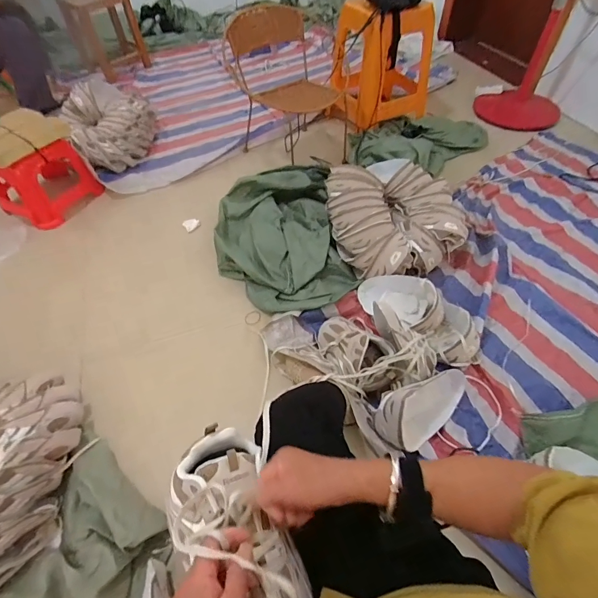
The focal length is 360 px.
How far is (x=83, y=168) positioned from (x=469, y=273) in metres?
1.45

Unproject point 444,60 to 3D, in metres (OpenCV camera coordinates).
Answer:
(0.840, -1.375, 2.056)

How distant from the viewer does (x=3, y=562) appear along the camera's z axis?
0.65m

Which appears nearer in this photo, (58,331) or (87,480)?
(87,480)

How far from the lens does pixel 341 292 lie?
104.2 centimetres

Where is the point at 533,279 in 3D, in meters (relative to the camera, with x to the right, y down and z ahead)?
(0.728, -0.059, 1.108)

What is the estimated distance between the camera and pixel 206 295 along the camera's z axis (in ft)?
3.98

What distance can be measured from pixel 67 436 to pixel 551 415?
107.8 cm

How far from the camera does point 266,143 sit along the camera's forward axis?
1.60 meters

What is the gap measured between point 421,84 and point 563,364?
1247 millimetres

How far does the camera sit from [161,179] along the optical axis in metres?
1.56

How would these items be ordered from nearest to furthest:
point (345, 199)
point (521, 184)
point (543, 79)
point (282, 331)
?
point (282, 331)
point (345, 199)
point (521, 184)
point (543, 79)

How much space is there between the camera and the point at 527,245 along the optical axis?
1.23 m

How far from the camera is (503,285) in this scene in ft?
3.63

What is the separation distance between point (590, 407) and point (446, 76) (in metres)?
1.96

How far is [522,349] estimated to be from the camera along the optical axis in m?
0.97

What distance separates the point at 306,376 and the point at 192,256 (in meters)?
0.65

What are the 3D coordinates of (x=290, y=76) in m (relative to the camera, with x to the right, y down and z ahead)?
(-0.049, -1.228, 1.964)

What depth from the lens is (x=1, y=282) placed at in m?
1.15

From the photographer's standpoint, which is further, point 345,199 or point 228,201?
point 228,201

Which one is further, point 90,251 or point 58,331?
point 90,251

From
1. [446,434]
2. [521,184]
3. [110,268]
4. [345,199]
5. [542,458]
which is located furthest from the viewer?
[521,184]

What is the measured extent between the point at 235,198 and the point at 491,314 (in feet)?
3.15
